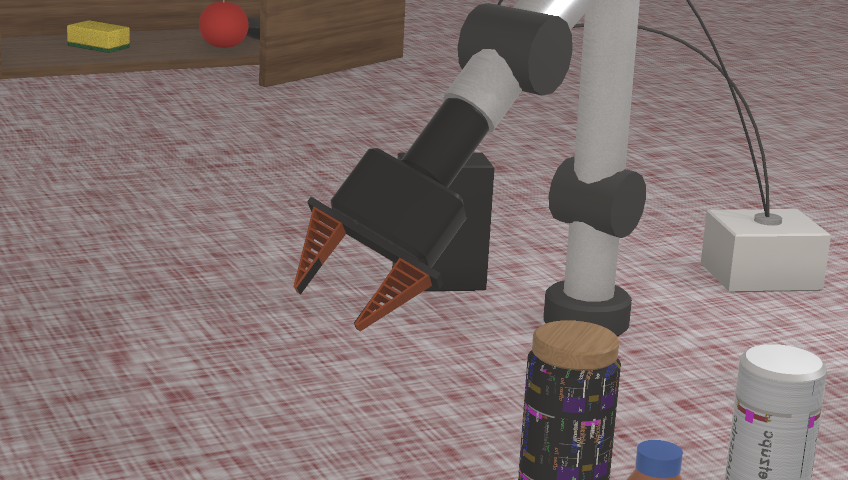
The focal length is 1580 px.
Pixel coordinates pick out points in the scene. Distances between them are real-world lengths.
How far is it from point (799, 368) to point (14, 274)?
2.757 ft

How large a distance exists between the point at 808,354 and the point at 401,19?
5.151 feet

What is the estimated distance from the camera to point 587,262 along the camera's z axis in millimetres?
1539

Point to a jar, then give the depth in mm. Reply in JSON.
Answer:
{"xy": [570, 402], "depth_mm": 1153}

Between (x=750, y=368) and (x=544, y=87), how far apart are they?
0.286 m

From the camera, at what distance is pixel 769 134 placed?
2.346 metres

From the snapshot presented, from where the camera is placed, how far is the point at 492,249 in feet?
5.873

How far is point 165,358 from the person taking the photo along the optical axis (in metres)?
1.454

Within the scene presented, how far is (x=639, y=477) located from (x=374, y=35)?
169.2 centimetres

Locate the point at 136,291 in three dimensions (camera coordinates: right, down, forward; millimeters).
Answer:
(-294, 53, 1611)

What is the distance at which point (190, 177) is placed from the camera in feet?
6.541

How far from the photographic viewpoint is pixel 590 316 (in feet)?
5.041

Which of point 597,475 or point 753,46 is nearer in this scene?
point 597,475

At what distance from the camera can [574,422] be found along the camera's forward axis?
1158 millimetres

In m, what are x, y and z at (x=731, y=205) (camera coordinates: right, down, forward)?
(0.390, -0.044, 1.997)

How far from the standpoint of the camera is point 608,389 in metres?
1.160

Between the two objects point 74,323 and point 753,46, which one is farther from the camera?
point 753,46
